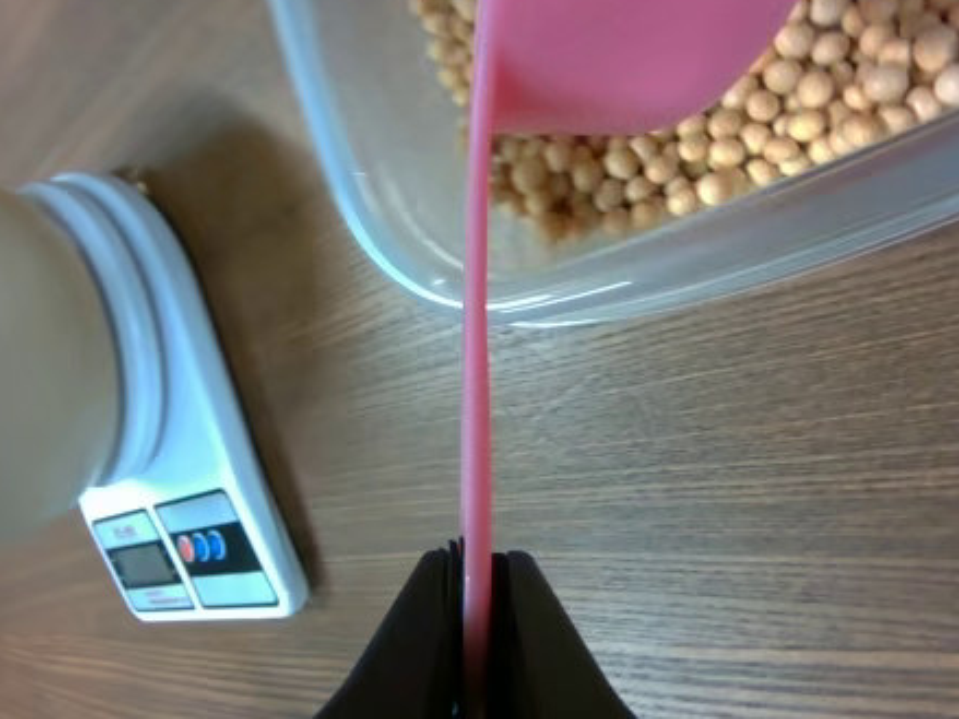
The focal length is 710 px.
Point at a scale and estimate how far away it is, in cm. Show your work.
Pixel: (184, 521)
Endpoints: (59, 176), (221, 620)
Size in pixels = √((221 - 59)² + (620 - 176)²) = 473 px
Physical size ≈ 21.2 cm
Distance from the camera = focal length · physical size / size in pixels = 710 · 21.2 / 473 = 31.8 cm
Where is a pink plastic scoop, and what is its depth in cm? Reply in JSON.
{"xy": [634, 62], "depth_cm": 9.3}
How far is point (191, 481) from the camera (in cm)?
30.4
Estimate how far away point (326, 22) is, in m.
0.147
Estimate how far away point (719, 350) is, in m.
0.180
